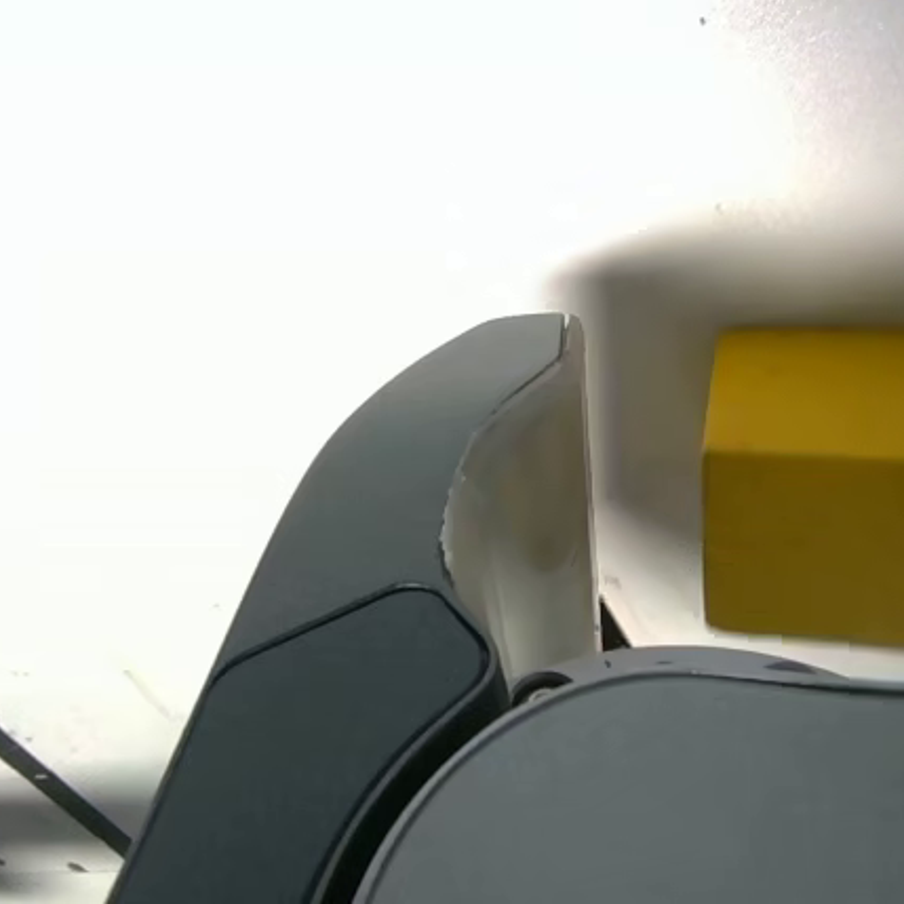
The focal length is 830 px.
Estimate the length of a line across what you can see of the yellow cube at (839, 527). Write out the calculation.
True span ≈ 5.3 cm
Endpoints: (836, 636), (846, 331)
Span in pixels = √((846 - 836)² + (636 - 331)²) = 305 px
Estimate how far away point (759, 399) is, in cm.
13.2
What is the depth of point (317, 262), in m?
0.17
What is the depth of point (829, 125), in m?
0.13
